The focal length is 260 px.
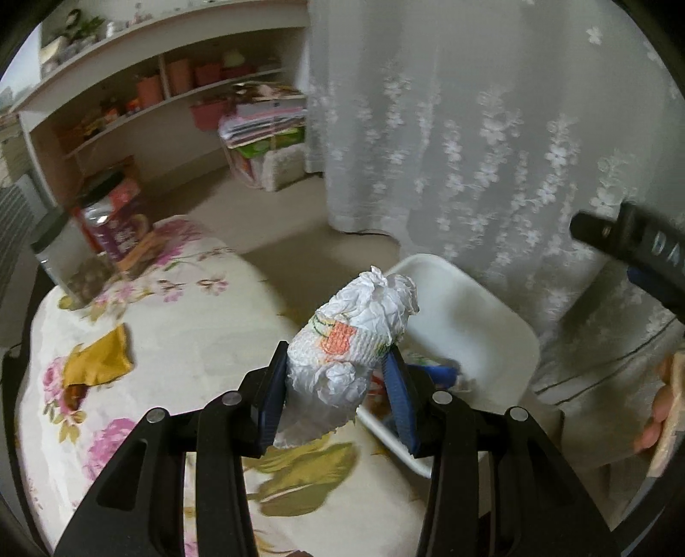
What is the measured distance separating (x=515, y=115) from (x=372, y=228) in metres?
0.50

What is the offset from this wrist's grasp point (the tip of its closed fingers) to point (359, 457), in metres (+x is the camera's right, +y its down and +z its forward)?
(0.020, 0.118, 0.064)

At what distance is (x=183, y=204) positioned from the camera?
36.89 inches

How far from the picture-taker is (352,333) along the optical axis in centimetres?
9.8

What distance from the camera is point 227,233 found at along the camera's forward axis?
2.620 feet

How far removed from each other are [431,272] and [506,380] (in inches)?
7.39

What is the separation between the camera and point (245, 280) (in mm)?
328

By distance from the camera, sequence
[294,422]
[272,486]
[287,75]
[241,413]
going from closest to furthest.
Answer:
[241,413] < [294,422] < [272,486] < [287,75]

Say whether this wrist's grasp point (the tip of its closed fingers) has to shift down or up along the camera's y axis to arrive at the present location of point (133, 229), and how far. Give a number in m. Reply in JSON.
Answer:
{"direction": "up", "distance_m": 0.115}

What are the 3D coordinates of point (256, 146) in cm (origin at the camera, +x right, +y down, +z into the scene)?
(-28.4, -47.6, 79.9)

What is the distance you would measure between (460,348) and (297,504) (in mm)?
337

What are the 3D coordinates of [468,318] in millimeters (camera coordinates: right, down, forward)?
(188, 50, 345)

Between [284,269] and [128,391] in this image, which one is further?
[284,269]

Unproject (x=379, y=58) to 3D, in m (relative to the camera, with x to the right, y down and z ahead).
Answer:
(0.082, -0.437, 0.369)

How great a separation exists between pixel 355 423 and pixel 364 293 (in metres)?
0.17

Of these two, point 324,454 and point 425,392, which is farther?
point 324,454

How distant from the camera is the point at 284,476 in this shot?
183 millimetres

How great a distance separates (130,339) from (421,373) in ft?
1.15

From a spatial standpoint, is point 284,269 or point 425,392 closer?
point 425,392

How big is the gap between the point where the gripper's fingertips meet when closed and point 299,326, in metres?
0.17

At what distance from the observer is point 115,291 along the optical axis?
0.31 metres

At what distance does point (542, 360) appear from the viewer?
1.406 feet

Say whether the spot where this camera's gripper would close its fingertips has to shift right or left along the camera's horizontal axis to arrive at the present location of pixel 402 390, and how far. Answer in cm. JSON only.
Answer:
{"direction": "right", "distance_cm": 2.2}

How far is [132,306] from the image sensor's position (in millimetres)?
294

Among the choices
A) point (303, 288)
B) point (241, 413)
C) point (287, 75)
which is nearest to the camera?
point (241, 413)

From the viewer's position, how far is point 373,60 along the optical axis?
1.228 ft
